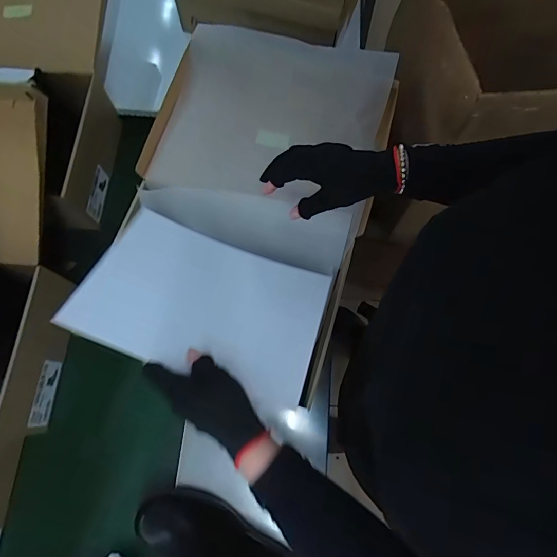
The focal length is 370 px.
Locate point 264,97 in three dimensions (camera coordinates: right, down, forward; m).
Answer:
(-0.021, -0.281, 0.571)

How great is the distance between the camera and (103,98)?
710 mm

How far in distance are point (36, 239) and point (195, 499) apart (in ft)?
1.497

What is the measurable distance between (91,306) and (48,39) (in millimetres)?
752

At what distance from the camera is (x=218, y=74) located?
1.892 ft

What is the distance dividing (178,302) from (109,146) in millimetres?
411

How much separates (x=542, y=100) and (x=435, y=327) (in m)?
0.339

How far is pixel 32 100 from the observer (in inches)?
21.57

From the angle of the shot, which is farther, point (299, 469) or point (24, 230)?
point (24, 230)

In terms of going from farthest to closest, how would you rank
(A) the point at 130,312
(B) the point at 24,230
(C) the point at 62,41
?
(C) the point at 62,41, (B) the point at 24,230, (A) the point at 130,312

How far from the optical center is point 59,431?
0.601 meters

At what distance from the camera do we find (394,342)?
19.64 inches

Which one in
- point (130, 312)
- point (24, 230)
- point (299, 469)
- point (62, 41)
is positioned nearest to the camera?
point (299, 469)

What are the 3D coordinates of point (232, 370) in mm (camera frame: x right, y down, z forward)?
(-65, 131, 524)

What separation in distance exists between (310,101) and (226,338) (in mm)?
382

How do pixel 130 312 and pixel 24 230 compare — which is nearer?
pixel 130 312

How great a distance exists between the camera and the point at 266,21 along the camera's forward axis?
2.399ft

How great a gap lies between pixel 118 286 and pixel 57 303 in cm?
21.2

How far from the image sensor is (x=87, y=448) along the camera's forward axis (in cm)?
60.1

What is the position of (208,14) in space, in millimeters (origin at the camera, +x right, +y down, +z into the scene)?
(-145, -552, 767)

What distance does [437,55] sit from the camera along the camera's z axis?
0.575 metres

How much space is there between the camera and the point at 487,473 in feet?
1.464

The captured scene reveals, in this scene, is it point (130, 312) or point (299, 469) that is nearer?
point (299, 469)
